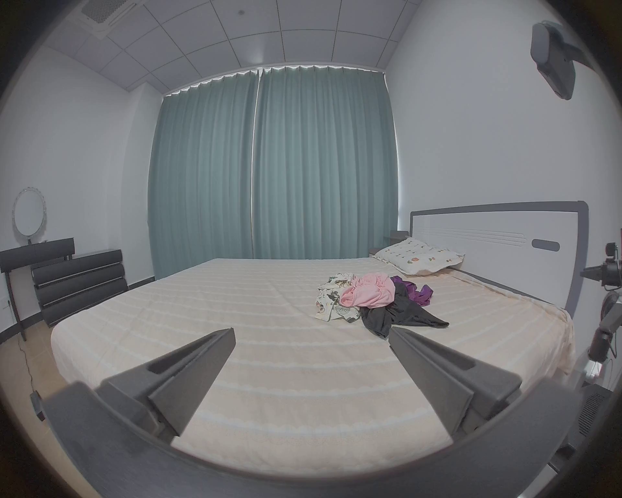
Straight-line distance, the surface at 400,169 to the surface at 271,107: 1.70 meters.
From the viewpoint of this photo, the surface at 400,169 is 1.70 meters away.
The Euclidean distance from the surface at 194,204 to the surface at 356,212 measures 1.96 meters.
